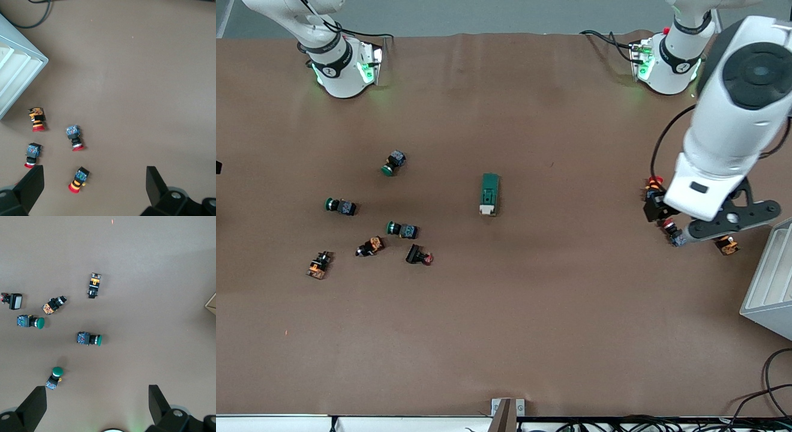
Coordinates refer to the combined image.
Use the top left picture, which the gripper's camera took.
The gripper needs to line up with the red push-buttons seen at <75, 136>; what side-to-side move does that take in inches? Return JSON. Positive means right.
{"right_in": -3.3}
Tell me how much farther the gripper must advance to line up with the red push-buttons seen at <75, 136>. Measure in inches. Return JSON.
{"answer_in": 14.5}
